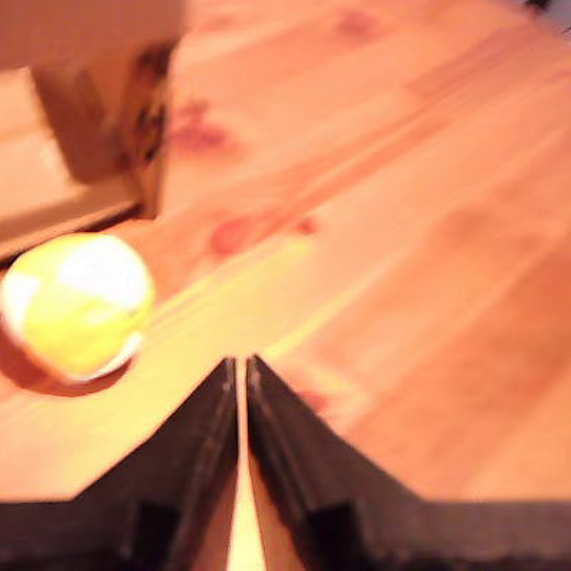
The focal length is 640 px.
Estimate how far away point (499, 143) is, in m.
0.40
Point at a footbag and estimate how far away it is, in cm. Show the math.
Position in the image: (79, 306)
Edge pixels: (26, 353), (135, 250)
Span in pixels = sqrt((135 - 26)^2 + (353 - 250)^2) = 150 px
Actual span ≈ 5.3 cm
Distance = focal length * actual span / span in pixels = 640 * 5.3 / 150 = 22.6 cm
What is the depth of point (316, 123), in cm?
39.2
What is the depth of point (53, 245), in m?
0.24
